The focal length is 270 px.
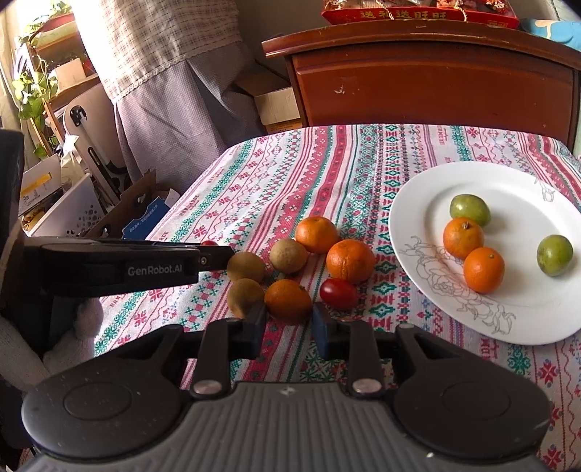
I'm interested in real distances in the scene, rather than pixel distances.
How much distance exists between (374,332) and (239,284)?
0.10m

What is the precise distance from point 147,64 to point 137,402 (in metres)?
0.60

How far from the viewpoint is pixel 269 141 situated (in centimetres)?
39.1

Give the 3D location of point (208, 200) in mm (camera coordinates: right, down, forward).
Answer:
(-100, -56, 332)

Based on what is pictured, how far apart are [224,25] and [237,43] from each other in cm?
6.2

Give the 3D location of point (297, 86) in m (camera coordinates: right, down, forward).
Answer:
(0.016, -0.241, 0.362)

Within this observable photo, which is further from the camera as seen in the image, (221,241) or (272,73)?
(272,73)

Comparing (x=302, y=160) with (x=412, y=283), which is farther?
(x=302, y=160)

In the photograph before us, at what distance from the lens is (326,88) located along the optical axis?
0.34 m

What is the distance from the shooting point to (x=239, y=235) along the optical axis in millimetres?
256

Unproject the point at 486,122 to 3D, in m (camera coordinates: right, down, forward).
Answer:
(0.277, -0.169, 0.271)

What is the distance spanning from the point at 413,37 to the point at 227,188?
0.31m

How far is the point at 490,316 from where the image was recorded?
123 mm

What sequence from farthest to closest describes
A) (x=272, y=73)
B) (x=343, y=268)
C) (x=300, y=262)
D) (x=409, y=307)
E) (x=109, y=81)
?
(x=272, y=73) > (x=109, y=81) > (x=300, y=262) > (x=343, y=268) > (x=409, y=307)

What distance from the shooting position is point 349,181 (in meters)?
0.28

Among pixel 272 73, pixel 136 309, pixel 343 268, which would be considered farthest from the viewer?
pixel 272 73

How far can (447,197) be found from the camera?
8.46 inches

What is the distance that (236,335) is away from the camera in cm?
9.7

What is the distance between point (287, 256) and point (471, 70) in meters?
0.33

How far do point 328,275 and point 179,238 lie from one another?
0.18 meters

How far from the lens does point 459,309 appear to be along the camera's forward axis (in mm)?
133

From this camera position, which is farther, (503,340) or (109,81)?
(109,81)

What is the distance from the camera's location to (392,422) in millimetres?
44
